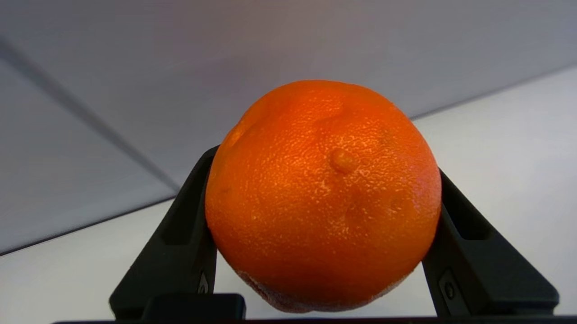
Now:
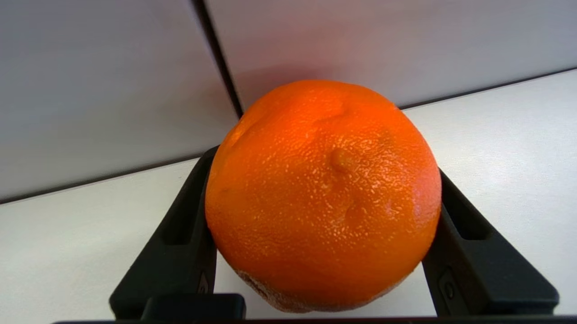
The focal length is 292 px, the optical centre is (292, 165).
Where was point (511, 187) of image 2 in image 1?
hidden
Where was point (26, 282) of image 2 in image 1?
[27, 305]
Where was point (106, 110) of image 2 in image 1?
[79, 186]
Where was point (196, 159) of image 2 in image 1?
[145, 209]
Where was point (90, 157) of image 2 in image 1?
[71, 214]
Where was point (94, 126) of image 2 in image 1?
[73, 196]
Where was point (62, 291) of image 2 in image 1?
[52, 309]
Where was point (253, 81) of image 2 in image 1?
[165, 161]
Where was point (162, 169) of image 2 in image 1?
[122, 218]
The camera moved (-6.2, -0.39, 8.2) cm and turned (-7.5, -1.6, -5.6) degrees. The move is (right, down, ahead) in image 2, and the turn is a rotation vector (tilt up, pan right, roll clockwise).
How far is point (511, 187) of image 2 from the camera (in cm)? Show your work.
In image 1: hidden, so can't triangulate
Depth by eye ≈ 15.8 cm
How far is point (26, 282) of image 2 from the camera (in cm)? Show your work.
In image 1: (27, 305)
Lens distortion: small
Corrected for the turn = (27, 305) rotated by (7.5, 1.6, 5.6) degrees = (43, 234)
Parallax in y = 234 − 282 = -48 px
Pixels from centre = 234 − 165 = 69 px
Depth = (focal length × move down − pixels from centre × move ahead) / parallax = (292 × (-0.39) − 69 × 8.2) / (-48) = (-113.88 − 565.8) / (-48) = -679.68 / (-48) = 14.2 cm
